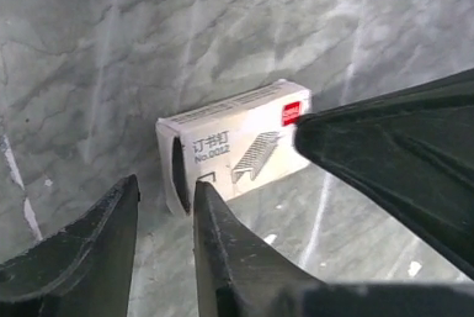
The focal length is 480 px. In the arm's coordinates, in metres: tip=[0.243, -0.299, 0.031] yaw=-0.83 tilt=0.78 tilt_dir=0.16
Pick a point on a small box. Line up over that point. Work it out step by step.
Small box: at (233, 142)
Where the gripper would land: (140, 171)
Offset right in the picture ≈ 0.026 m
Offset up in the picture ≈ 0.011 m
Picture right, in the arm's axes = (cos(yaw), sin(yaw)) = (cos(-0.83), sin(-0.83)) = (0.675, -0.738)
Picture up, in the arm's axes = (-sin(yaw), cos(yaw)) = (0.738, 0.675)
Move = offset right · picture right + offset up · picture up = 0.026 · (0.675, -0.738) + 0.011 · (0.738, 0.675) = (0.026, -0.012) m
Target = tip + move = (0.243, -0.299) + (0.026, -0.012) = (0.269, -0.311) m
Length of the move = √(0.026² + (-0.012)²) = 0.029 m
Lined up already (within 0.02 m)? 0.029 ≥ 0.02, so no
